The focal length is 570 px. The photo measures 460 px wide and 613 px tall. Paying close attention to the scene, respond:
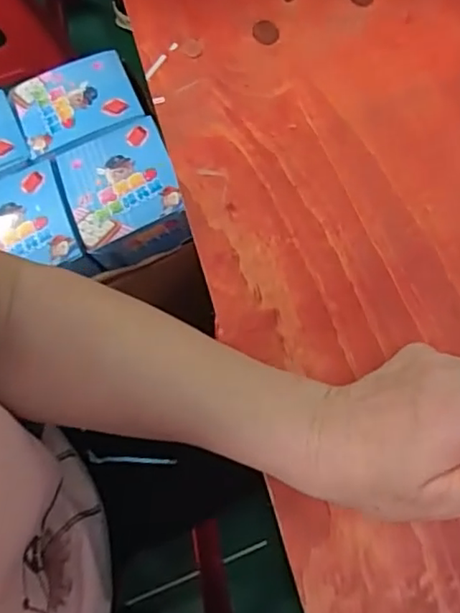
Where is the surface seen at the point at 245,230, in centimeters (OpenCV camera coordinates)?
(1.2, -5.9, 43.1)

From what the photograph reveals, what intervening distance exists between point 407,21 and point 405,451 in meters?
0.379

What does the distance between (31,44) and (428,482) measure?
1.215 metres

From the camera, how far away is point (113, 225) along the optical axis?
0.776 meters

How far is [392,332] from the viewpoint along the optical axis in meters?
0.390

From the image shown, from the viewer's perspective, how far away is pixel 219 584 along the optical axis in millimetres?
992

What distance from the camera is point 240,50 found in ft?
1.581

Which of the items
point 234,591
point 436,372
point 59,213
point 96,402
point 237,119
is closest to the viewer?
point 436,372

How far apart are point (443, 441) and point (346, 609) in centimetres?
12.6

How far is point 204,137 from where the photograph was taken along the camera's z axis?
466mm

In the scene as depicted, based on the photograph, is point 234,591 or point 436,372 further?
point 234,591

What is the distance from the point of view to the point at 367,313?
0.398m

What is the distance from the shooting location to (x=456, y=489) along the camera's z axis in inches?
11.09

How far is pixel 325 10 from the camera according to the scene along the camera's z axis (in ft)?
1.588

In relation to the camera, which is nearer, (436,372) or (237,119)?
(436,372)

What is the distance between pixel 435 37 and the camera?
0.447 metres

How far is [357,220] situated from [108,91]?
0.572 m

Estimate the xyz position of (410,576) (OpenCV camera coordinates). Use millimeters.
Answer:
(104, 145, 351)

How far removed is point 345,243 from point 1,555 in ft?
0.848

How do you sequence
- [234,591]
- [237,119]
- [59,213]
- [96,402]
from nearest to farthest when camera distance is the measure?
[96,402]
[237,119]
[59,213]
[234,591]

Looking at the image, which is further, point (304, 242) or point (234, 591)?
point (234, 591)

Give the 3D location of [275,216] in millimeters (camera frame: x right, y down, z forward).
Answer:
(35, -70, 431)

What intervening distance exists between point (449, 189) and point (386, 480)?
227 mm
